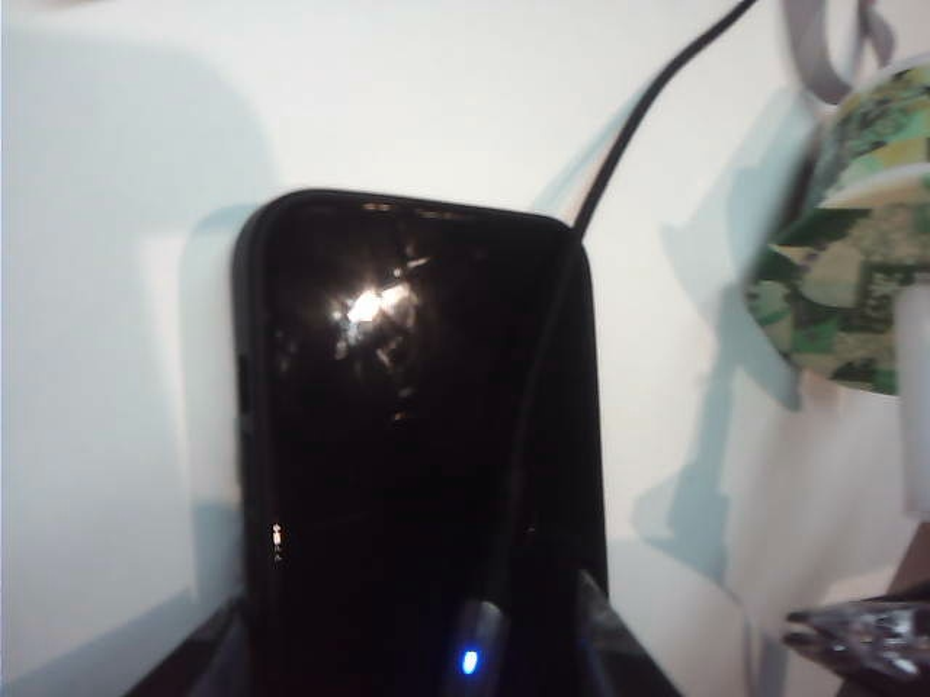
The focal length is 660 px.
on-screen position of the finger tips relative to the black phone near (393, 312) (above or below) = below
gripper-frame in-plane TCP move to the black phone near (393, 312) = left: 0 in, then up: 1 in
